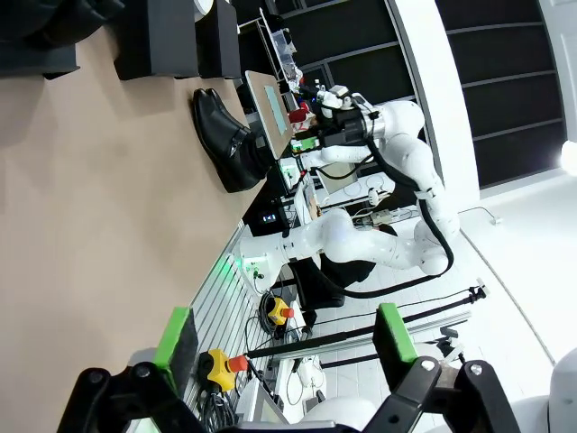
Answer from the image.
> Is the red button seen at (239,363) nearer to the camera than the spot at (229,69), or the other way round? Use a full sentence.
Of the spot at (229,69) and the red button seen at (239,363), the one in front from the camera's view is the red button seen at (239,363).
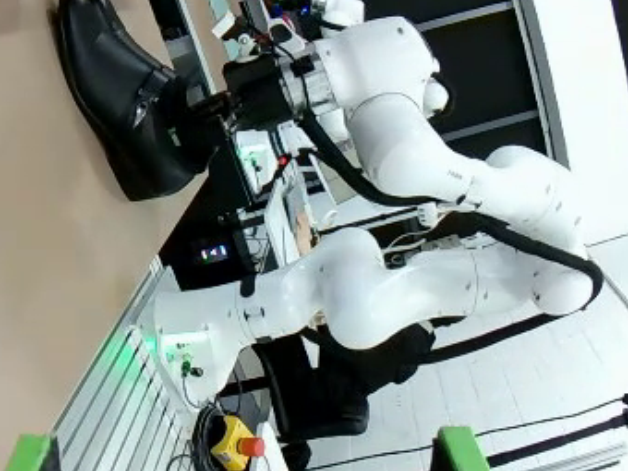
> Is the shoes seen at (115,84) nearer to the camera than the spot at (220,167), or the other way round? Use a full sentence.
Of the spot at (220,167) and the shoes seen at (115,84), the one in front from the camera's view is the shoes seen at (115,84).
